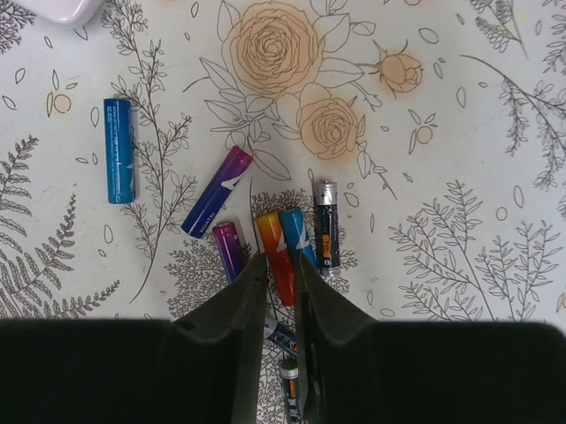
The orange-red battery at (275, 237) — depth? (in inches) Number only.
6.0
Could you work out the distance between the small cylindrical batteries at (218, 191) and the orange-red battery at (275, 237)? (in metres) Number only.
0.031
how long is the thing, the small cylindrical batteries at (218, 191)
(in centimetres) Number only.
4.3
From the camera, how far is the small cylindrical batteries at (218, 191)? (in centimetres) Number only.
14.6
